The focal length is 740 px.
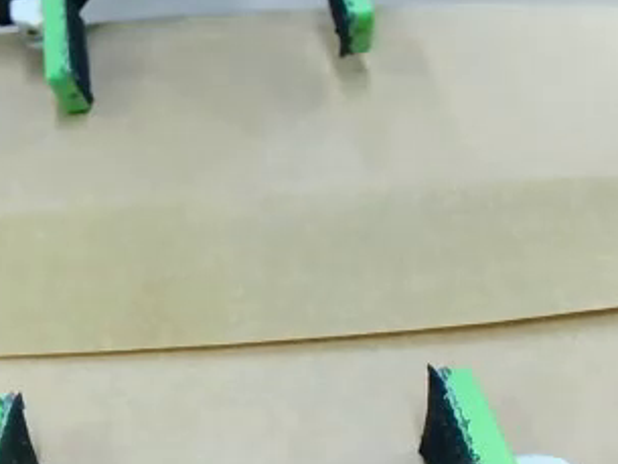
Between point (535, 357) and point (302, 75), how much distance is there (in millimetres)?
141

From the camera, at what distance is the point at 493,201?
239mm

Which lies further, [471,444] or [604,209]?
[604,209]

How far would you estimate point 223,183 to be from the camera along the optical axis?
0.773ft

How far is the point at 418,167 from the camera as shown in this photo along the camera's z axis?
0.823ft

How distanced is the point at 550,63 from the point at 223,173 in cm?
14.4

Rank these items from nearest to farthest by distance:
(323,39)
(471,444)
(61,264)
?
(471,444) < (61,264) < (323,39)

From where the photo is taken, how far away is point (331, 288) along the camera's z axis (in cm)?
21.0

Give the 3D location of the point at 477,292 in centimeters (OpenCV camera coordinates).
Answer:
(4.9, 1.7, 21.0)

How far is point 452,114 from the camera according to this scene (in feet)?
0.886

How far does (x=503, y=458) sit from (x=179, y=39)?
224mm

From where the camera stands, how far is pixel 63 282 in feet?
0.682

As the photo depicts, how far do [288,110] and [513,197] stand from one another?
86mm

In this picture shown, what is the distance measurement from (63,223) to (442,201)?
122 millimetres

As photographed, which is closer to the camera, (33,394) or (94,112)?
(33,394)

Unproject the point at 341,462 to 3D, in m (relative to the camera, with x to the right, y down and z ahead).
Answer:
(0.008, 0.048, 0.149)

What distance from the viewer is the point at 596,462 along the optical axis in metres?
0.152

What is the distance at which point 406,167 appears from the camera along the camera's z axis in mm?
250

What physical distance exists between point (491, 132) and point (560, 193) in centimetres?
3.6

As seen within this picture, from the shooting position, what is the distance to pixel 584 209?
0.235 metres

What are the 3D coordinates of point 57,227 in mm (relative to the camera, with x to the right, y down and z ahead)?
(-78, -1, 223)

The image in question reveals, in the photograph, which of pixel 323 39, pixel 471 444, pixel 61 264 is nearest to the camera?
pixel 471 444

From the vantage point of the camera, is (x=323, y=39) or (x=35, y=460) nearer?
(x=35, y=460)
